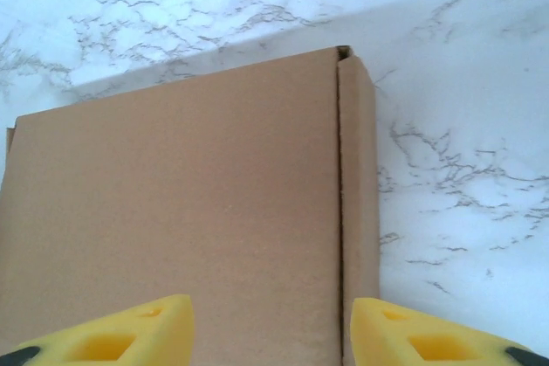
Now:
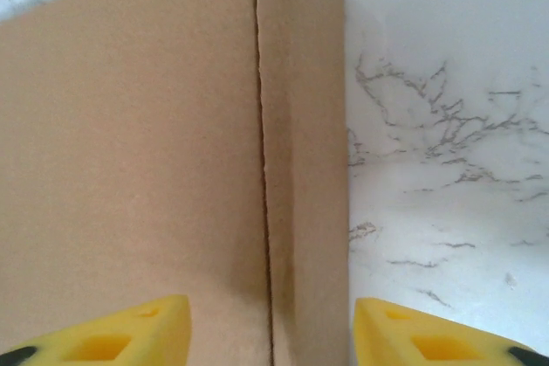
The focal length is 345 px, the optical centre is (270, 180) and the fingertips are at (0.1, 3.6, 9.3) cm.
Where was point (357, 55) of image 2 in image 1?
[391, 120]
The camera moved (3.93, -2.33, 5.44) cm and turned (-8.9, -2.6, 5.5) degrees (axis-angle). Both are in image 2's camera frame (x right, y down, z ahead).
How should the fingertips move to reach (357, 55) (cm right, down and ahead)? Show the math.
Same point in image 1: (391, 120)
Lens distortion: small
With the camera's turn undone = (391, 120) rotated by (8.9, 2.6, -5.5) degrees = (405, 48)
Disparity in x = 405 - 357 = 48 px
Pixels from centre = 405 - 270 = 135 px
Depth = (focal length * move right - pixels from centre * move ahead) / disparity = (345 * 3.93 - 135 * 5.44) / 48 = (1355.85 - 734.4) / 48 = 621.45 / 48 = 12.9 cm
Right of the camera = (x - centre x) * depth / focal length = (357 - 270) * 12.9 / 345 = 3.3 cm
Down from the camera = (y - centre y) * depth / focal length = (55 - 180) * 12.9 / 345 = -4.7 cm
From the fingertips = (right, down, depth) - fingertips = (3.3, -4.7, 12.9) - (0.1, 3.6, 9.3) = (3.2, -8.3, 3.6) cm
Between the fingers? no
